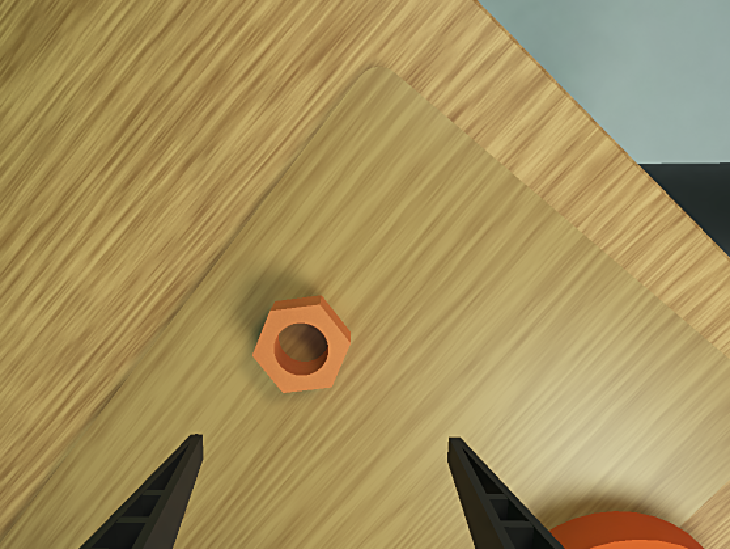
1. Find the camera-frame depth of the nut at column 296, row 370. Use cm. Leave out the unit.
27.9
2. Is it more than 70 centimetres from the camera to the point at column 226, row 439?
No.
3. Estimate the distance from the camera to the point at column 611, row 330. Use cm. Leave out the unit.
29.5
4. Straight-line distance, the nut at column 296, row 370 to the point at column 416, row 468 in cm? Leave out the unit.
8.2
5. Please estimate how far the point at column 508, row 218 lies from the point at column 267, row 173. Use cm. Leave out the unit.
11.2
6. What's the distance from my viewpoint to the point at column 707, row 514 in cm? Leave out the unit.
31.6
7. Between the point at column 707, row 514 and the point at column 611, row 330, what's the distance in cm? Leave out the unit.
11.1
